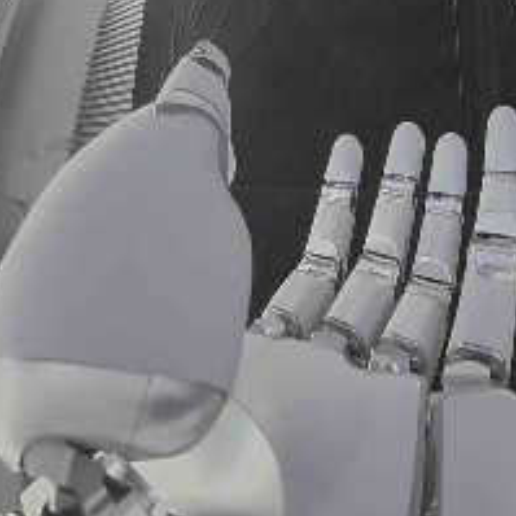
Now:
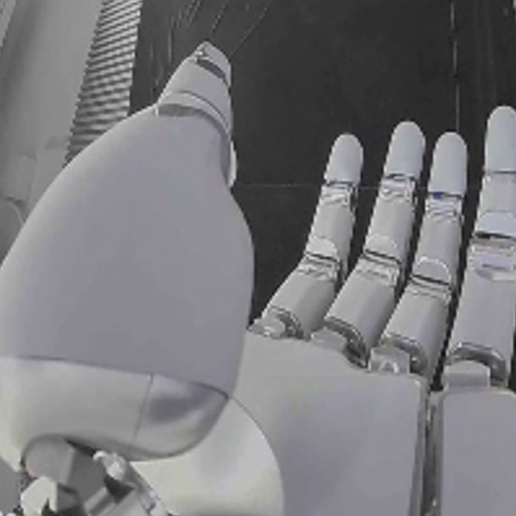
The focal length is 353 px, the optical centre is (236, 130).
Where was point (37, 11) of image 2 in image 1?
[40, 12]
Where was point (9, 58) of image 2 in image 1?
[11, 59]
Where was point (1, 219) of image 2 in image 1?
[2, 219]
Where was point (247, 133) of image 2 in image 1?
[248, 134]
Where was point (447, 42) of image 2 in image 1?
[450, 46]
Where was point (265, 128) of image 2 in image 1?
[268, 131]
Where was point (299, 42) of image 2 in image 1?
[302, 46]
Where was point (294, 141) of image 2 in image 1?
[296, 145]
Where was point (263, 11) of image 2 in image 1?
[265, 14]
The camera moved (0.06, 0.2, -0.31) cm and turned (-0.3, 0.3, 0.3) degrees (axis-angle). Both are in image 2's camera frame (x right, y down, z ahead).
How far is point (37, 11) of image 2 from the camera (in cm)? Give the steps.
Same point in image 1: (40, 12)
Lens distortion: too large to triangulate
Depth ~ 193.6 cm
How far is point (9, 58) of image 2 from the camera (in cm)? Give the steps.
Same point in image 1: (11, 59)
Lens distortion: too large to triangulate
Depth ~ 180.1 cm
